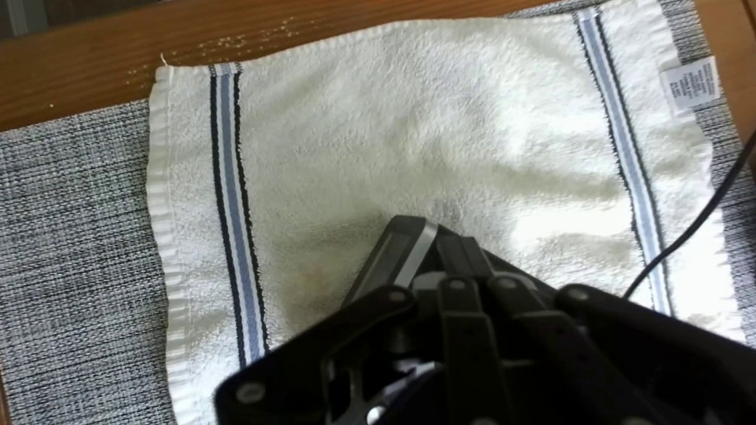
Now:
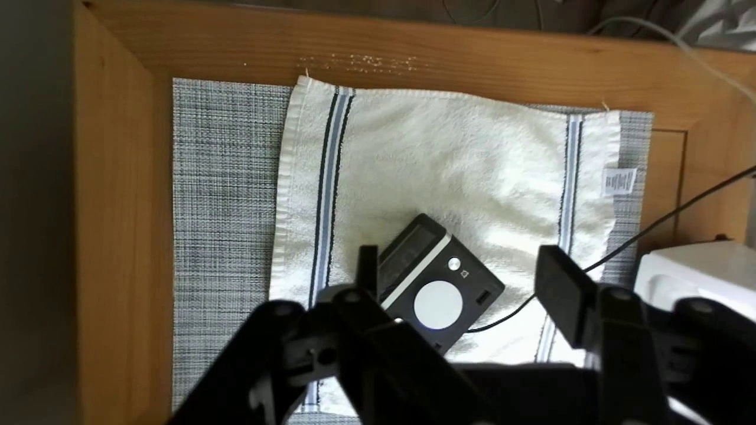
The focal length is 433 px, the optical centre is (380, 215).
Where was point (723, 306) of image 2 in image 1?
on the gripper
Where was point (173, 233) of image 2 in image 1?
[2, 373]
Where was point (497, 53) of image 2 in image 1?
out of view
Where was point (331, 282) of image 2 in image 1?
hidden
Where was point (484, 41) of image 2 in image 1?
out of view
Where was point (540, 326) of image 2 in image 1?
hidden
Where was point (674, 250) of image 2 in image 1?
out of view
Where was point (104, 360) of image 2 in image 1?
out of view
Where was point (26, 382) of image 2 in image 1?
out of view
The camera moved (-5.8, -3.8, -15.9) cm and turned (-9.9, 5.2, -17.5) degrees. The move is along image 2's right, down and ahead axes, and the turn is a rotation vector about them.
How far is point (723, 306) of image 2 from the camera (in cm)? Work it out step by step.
Match in image 1: it moves with the camera, so can't triangulate
Estimated depth ≈ 11.5 cm
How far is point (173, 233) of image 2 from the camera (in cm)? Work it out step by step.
Match in image 1: (2, 373)
Lens distortion: small
With the camera's turn undone = (2, 373) rotated by (9.9, -5.2, 17.5) degrees = (-84, 172)
Disparity in x = -84 - 173 = -257 px
Pixels from centre = -84 - 380 = -464 px
Depth = (focal length · move right - pixels from centre · move ahead) / disparity = (433 · (-5.8) - (-464) · (-15.9)) / (-257) = (-2511.4 - 7377.6) / (-257) = -9889 / (-257) = 38.5 cm
